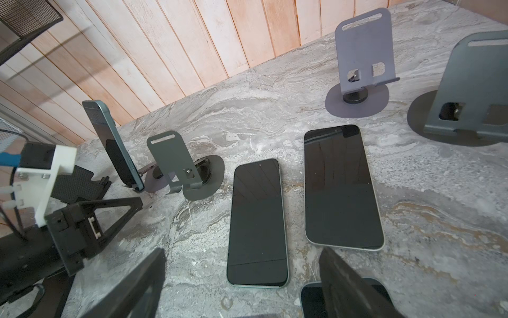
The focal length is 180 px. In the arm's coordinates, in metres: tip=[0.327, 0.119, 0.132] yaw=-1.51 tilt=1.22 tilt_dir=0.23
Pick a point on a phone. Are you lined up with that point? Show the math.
Phone: at (258, 266)
Where the gripper would land if it went straight down: (289, 286)
Offset right in the image ≈ -0.029 m
Offset up in the image ≈ 0.018 m
Image right, in the arm's axes = (cos(yaw), sin(yaw)) = (cos(-1.51), sin(-1.51)) = (0.061, -0.998)
Image up, in the arm's axes = (-sin(yaw), cos(yaw)) = (0.998, 0.061)
Move = offset right × image right + offset up × image up = -0.029 × (0.061, -0.998) + 0.018 × (0.998, 0.061) = (0.016, 0.030) m
Goal = tip + move = (0.327, 0.119) + (0.016, 0.030) = (0.343, 0.149) m
Distance to move = √(0.016² + 0.030²) = 0.034 m
Lined up (within 0.02 m)? 0.034 ≥ 0.02, so no
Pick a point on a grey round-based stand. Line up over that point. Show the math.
Grey round-based stand: at (420, 106)
Where the gripper would land if it went straight down: (289, 286)
Offset right in the image ≈ 0.202 m
Offset up in the image ≈ 0.167 m
Image right, in the arm's axes = (cos(yaw), sin(yaw)) = (cos(-1.51), sin(-1.51)) = (0.061, -0.998)
Image up, in the arm's axes = (-sin(yaw), cos(yaw)) = (0.998, 0.061)
Move = offset right × image right + offset up × image up = 0.202 × (0.061, -0.998) + 0.167 × (0.998, 0.061) = (0.179, -0.191) m
Goal = tip + move = (0.327, 0.119) + (0.179, -0.191) = (0.506, -0.072) m
Distance to move = √(0.179² + (-0.191)²) = 0.262 m
Lined up already (within 0.02 m)? 0.262 ≥ 0.02, so no
